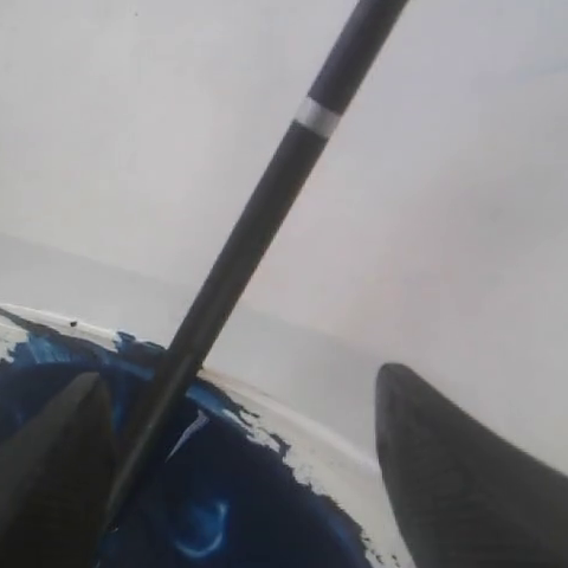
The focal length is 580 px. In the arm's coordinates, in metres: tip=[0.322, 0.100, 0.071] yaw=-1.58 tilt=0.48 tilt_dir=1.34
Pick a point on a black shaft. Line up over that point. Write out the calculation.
Black shaft: at (369, 24)
Spot straight below the gripper: (331, 321)
Offset right in the picture ~ 0.004 m
Offset up in the picture ~ 0.085 m
Picture right, in the arm's axes = (cos(yaw), sin(yaw)) = (cos(-1.58), sin(-1.58)) = (-0.009, -1.000)
Picture up, in the arm's axes = (-sin(yaw), cos(yaw)) = (1.000, -0.009)
Move = offset right * picture right + offset up * picture up = 0.004 * (-0.009, -1.000) + 0.085 * (1.000, -0.009) = (0.085, -0.005) m
Target = tip + move = (0.322, 0.100) + (0.085, -0.005) = (0.407, 0.095) m
Distance to move = sqrt(0.085**2 + (-0.005)**2) = 0.085 m
Lined up already (within 0.02 m)? 0.085 >= 0.02, so no
